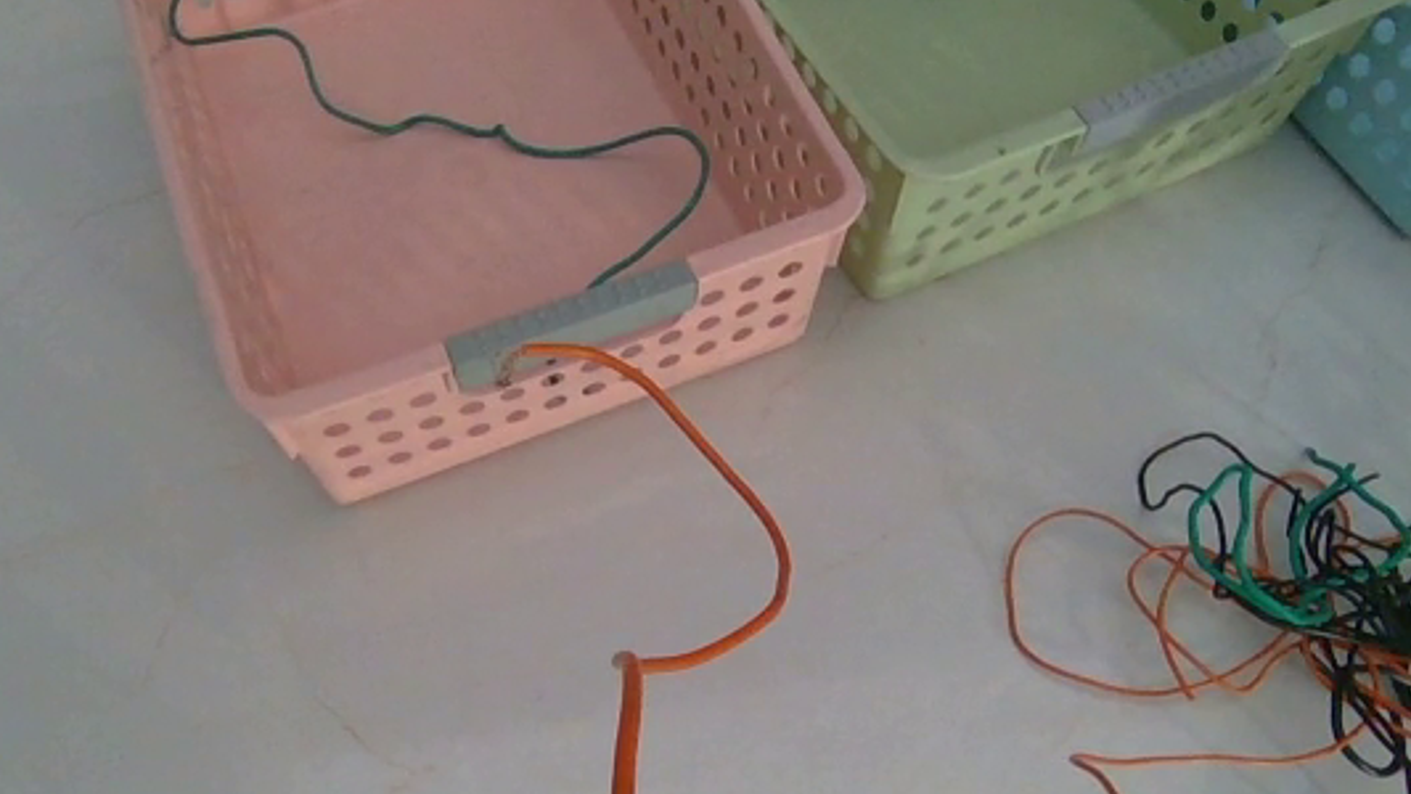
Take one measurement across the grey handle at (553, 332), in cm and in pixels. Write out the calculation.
True size ≈ 7.9 cm
Endpoints: (453, 368), (698, 282)
Size in the image = √((698 − 453)² + (368 − 282)²) = 260 px
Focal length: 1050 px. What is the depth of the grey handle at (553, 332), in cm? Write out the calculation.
Depth = focal length × true size ÷ size in the image = 1050 × 7.9 ÷ 260 = 31.9 cm
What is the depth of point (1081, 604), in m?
0.355
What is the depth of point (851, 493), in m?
0.378
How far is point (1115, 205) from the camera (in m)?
0.420
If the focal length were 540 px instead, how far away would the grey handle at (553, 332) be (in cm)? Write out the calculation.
Depth = focal length × true size ÷ size in the image = 540 × 7.9 ÷ 260 = 16.4 cm
